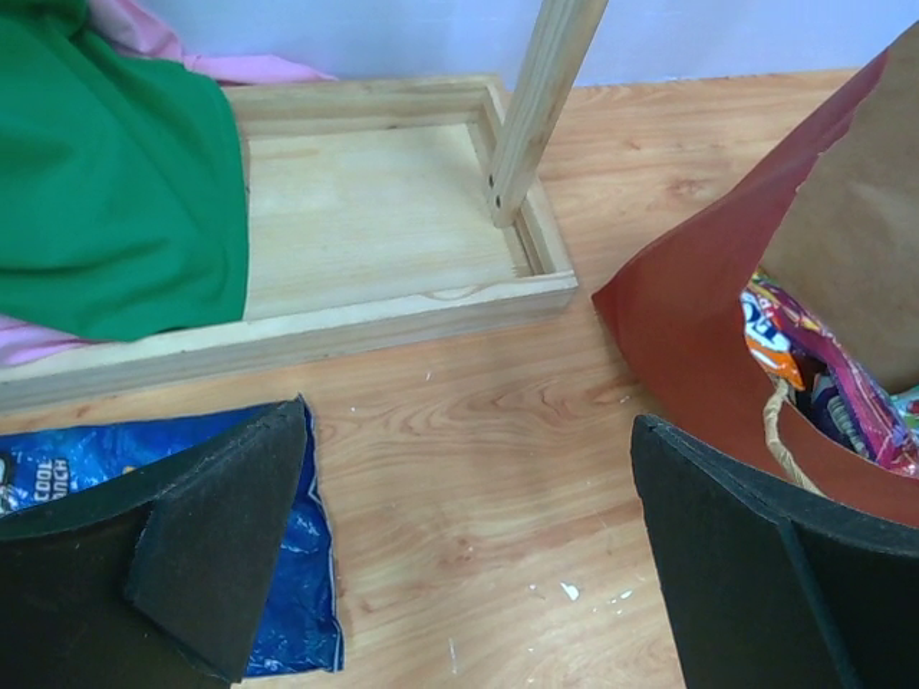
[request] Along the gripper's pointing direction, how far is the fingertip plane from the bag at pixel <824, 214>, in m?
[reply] Around 0.258 metres to go.
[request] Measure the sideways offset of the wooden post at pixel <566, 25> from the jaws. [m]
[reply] Approximately 0.054 metres to the right.
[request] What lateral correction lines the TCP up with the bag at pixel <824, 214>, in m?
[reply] That's 0.254 metres to the right.
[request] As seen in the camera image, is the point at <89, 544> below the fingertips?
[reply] Yes.
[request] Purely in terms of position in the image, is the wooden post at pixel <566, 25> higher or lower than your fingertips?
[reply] The wooden post at pixel <566, 25> is higher in the image.
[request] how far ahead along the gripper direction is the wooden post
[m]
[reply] Roughly 0.286 metres.
